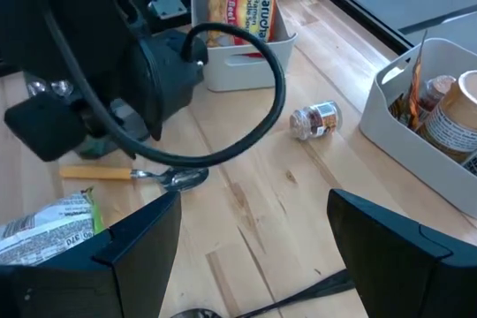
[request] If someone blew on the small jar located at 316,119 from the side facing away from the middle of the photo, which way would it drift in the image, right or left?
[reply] Left
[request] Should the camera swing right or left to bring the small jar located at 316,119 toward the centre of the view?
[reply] Right
